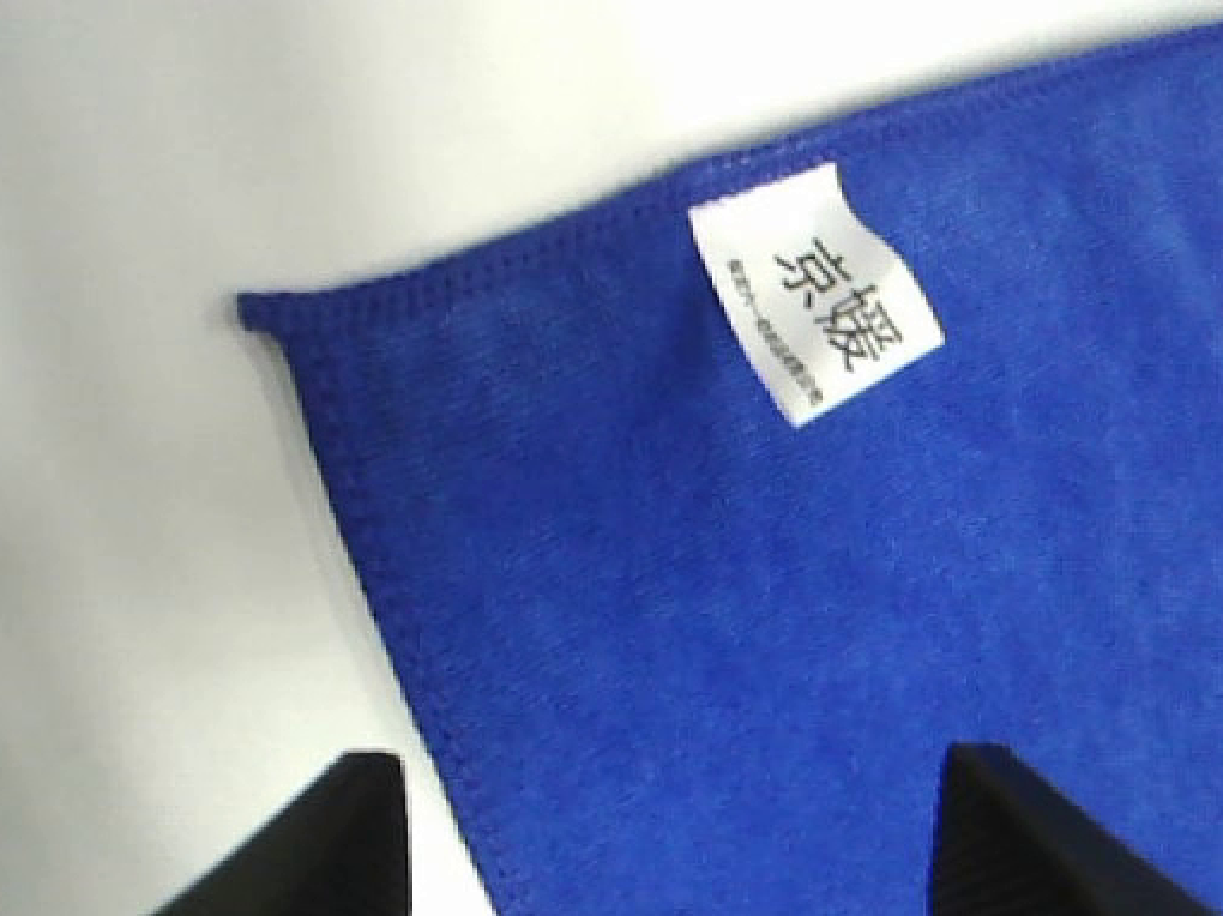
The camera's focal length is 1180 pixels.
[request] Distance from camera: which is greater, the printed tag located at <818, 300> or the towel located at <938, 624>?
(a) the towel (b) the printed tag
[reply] (a)
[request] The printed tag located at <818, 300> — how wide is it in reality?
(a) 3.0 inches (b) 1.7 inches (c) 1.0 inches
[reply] (c)
